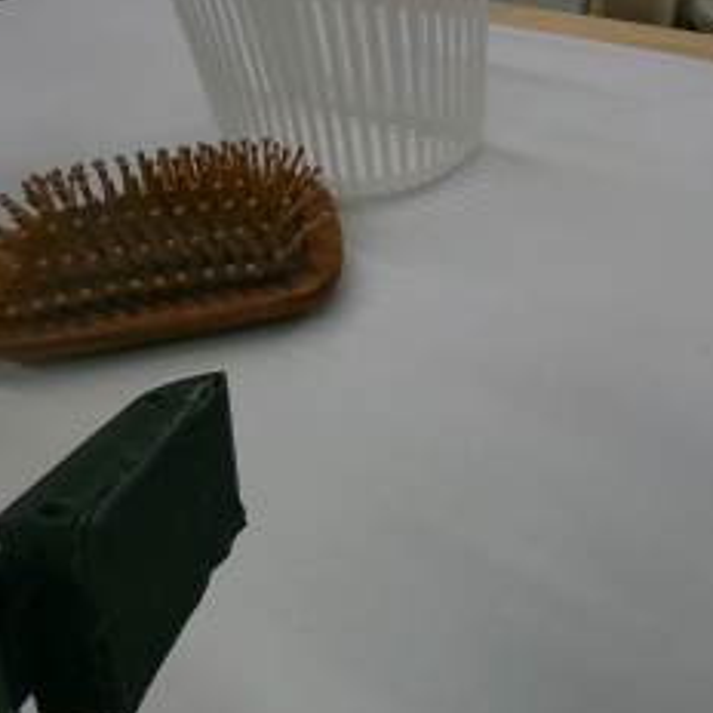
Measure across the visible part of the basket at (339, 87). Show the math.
Real size ≈ 11.7 cm
Edges: (207, 98), (484, 98)
Size in pixels = 484 - 207 = 277 px
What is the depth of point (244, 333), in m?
0.23
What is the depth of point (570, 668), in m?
0.15
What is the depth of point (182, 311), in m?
0.22
